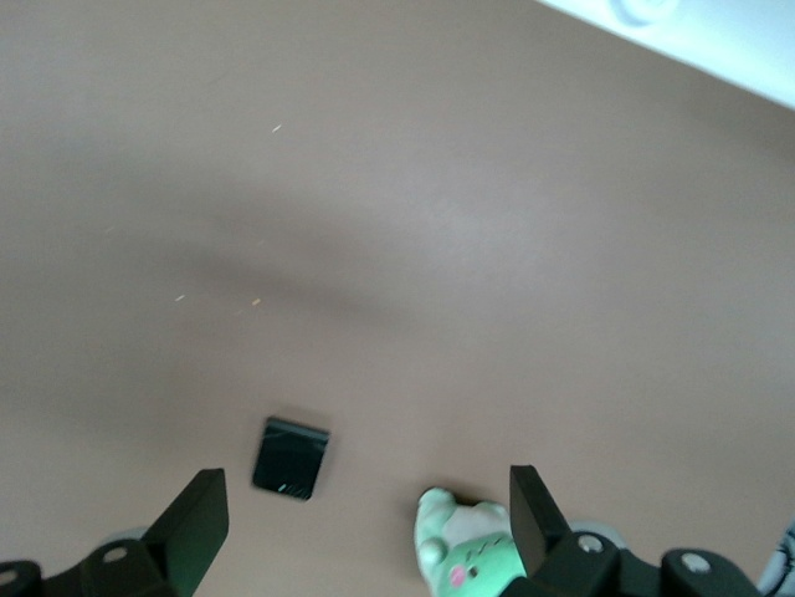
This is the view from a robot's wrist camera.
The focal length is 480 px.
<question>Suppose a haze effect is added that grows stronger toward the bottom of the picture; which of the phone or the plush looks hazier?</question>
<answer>the plush</answer>
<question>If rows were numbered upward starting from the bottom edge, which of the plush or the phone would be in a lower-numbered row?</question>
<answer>the plush</answer>
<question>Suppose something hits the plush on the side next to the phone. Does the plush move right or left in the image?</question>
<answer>right</answer>
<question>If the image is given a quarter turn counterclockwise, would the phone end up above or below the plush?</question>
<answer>below</answer>
